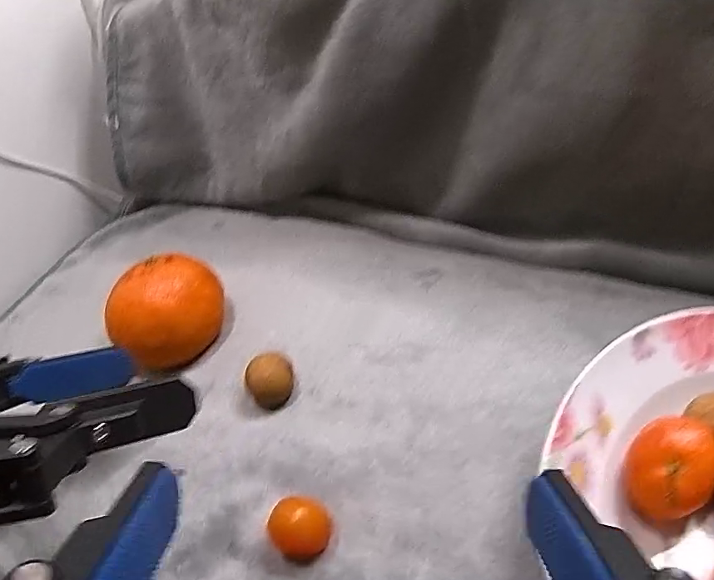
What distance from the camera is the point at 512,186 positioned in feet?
0.937

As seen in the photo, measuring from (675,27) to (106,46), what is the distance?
0.437 m

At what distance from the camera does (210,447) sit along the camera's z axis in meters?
0.233

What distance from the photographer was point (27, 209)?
0.399 metres

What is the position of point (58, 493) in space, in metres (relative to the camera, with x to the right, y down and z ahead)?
(-0.157, 0.103, 0.220)

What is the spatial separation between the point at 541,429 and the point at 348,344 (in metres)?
0.111

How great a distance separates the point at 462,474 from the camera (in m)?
0.195

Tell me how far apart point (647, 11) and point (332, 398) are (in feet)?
0.778

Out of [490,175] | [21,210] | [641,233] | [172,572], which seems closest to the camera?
[172,572]

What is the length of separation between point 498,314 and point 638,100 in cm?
13.3

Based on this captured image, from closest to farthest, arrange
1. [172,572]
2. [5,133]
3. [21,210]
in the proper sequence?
[172,572], [5,133], [21,210]

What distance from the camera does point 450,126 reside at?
0.291 metres

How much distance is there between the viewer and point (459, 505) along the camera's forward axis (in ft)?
0.603

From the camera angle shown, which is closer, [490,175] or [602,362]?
[602,362]

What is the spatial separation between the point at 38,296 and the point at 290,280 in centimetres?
24.9

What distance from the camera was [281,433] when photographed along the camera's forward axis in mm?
232

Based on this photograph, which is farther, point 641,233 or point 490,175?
point 490,175

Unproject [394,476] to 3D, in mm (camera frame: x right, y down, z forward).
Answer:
(15, 76, 201)

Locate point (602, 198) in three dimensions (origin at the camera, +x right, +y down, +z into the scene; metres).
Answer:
(0.134, -0.052, 0.255)

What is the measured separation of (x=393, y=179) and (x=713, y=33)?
22.2cm

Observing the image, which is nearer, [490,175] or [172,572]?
[172,572]

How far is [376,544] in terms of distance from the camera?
178 millimetres

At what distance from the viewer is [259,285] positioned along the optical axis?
0.328 meters
